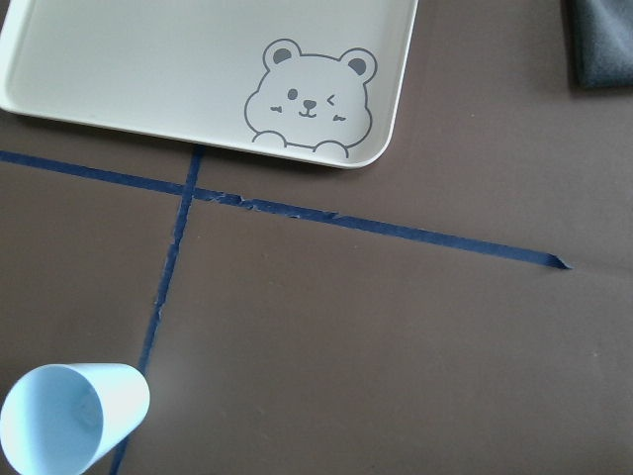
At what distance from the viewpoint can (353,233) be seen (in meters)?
0.38

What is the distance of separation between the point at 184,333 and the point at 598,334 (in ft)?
1.07

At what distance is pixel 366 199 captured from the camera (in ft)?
1.25

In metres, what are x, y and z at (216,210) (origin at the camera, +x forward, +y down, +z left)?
(0.395, -0.022, 0.088)

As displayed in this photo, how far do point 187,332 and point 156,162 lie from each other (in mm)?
152

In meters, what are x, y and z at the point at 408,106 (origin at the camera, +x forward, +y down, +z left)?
(0.388, -0.110, -0.077)

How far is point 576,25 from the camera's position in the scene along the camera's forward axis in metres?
0.38

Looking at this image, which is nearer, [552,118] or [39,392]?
[39,392]

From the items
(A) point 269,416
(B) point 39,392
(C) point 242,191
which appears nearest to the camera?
(B) point 39,392

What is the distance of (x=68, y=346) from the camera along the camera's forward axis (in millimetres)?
393

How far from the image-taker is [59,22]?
438 millimetres

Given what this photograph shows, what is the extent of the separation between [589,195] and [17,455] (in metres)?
0.46

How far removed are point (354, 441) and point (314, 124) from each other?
0.859 ft

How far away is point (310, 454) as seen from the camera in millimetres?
359

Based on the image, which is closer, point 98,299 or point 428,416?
point 428,416

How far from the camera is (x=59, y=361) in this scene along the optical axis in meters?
0.39

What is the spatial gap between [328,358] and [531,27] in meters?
0.33

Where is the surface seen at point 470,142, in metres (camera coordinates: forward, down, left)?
(0.378, -0.077, -0.126)

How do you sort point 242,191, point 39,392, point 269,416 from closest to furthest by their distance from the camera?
1. point 39,392
2. point 269,416
3. point 242,191

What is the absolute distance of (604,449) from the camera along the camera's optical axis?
336 mm

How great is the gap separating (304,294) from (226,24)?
0.26m

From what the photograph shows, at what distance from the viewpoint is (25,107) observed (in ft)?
1.40
